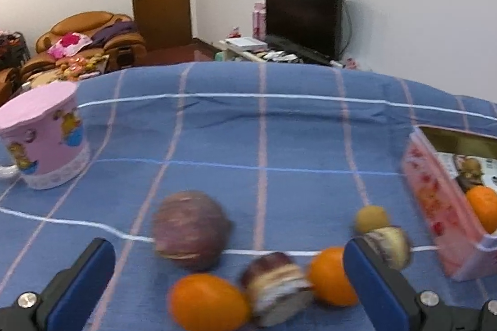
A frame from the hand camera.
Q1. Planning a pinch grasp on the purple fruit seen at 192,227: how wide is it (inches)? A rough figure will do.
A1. 2 inches wide.

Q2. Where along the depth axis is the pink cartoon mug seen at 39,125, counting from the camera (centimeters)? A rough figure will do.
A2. Estimated at 20 centimeters.

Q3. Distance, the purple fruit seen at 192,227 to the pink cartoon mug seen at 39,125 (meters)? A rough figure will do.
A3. The distance is about 0.17 meters.

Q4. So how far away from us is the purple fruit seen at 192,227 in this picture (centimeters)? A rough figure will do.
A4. Depth: 15 centimeters.

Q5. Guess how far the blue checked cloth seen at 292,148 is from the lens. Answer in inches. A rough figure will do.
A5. It's roughly 11 inches from the lens.

